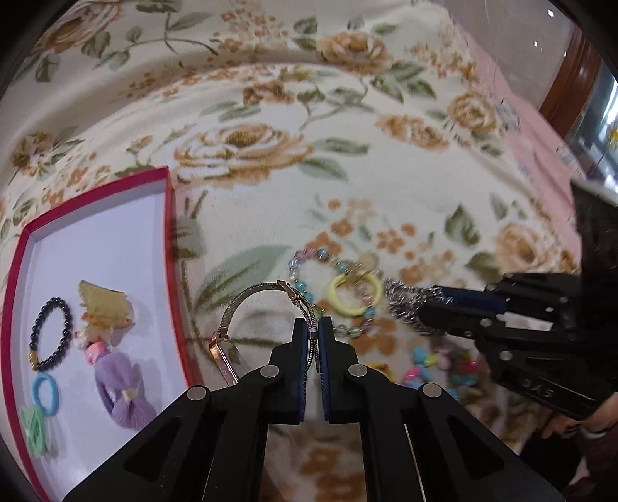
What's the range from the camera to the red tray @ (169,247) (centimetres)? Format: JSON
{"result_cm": 14.9}

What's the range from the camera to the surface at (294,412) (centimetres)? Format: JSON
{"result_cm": 6.7}

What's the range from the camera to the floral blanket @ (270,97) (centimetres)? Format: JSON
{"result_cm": 29.2}

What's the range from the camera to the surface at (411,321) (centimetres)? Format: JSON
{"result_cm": 15.8}

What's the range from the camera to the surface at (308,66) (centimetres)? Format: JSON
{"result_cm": 35.1}

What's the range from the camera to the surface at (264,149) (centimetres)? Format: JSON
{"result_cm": 22.3}

